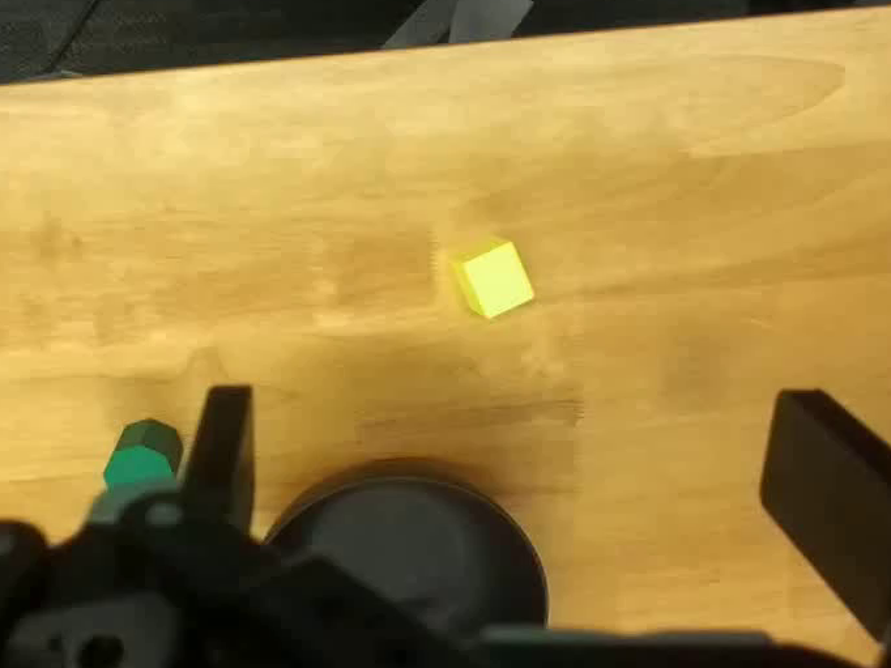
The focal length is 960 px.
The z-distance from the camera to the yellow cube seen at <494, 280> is 0.520 meters.
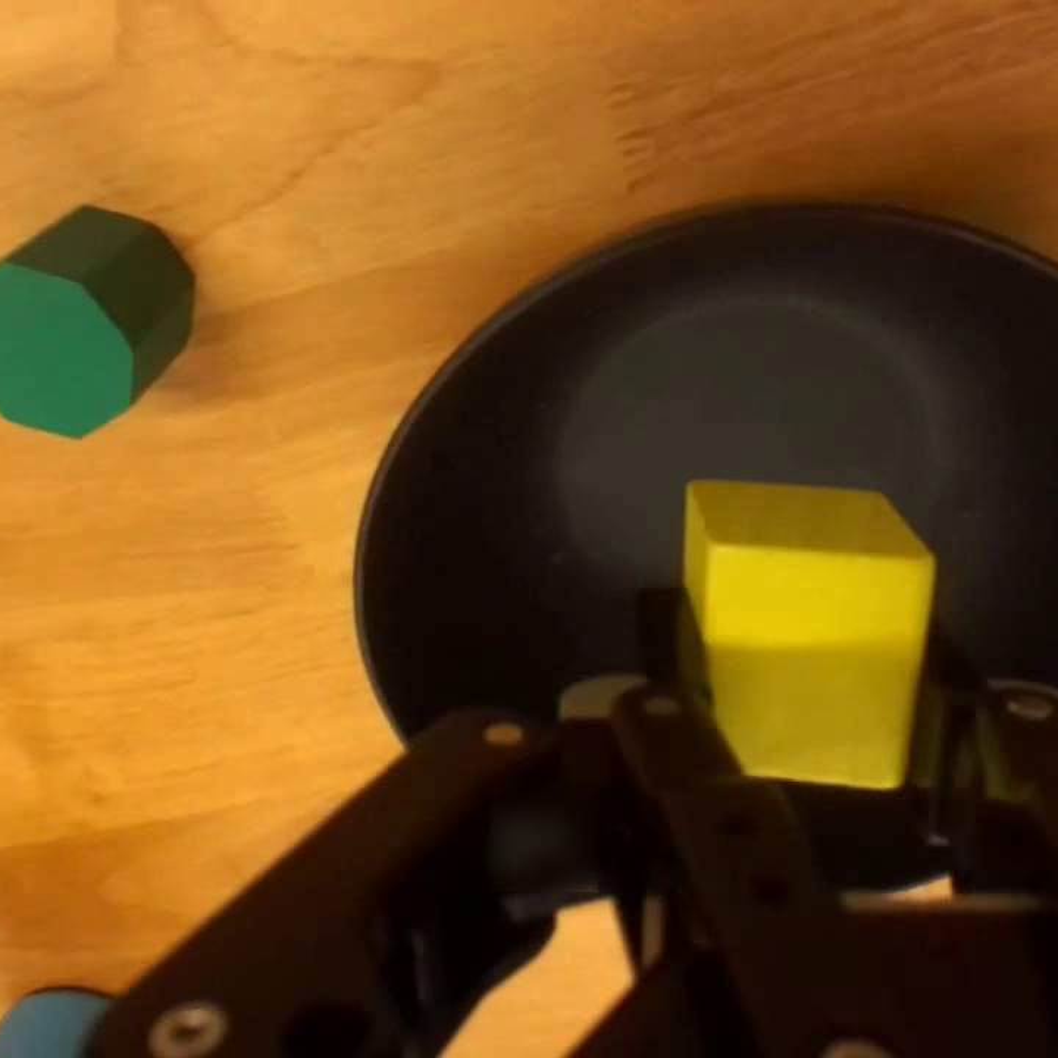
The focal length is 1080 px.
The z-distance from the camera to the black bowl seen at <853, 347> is 0.253 meters.
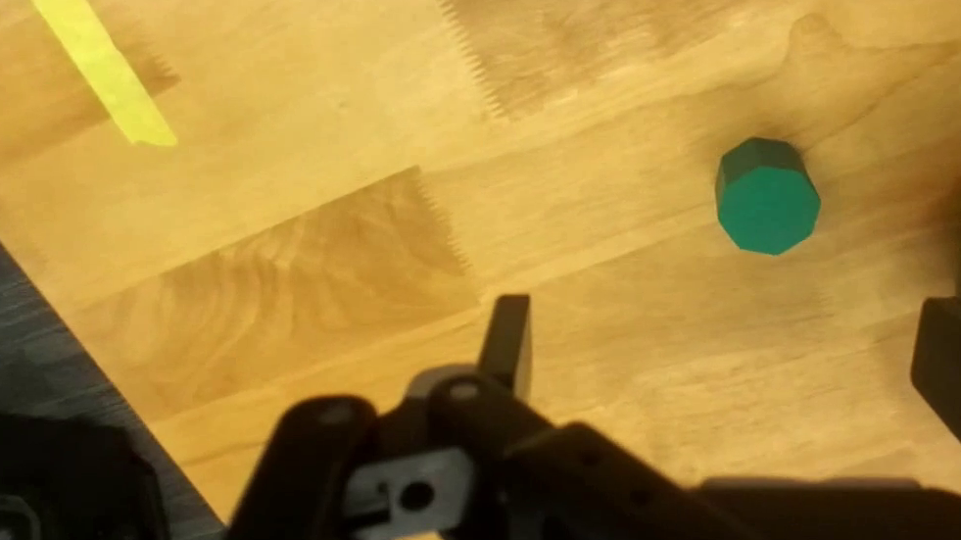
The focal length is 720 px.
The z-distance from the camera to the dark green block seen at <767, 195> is 0.286 meters.
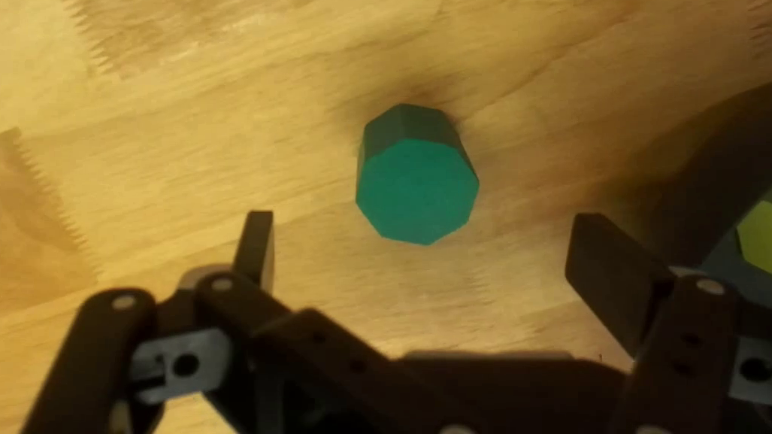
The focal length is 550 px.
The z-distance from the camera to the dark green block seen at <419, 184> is 0.180 meters.
